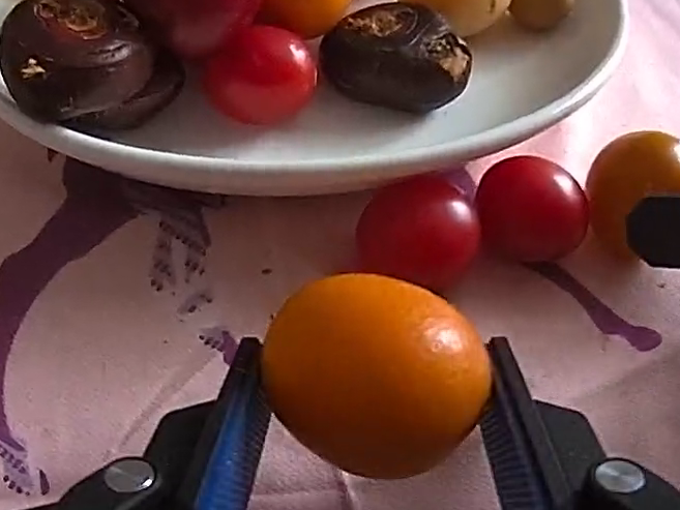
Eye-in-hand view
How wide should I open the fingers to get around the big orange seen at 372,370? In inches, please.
Approximately 1.5 in
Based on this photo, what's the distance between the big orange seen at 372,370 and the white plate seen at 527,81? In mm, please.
Approximately 143 mm
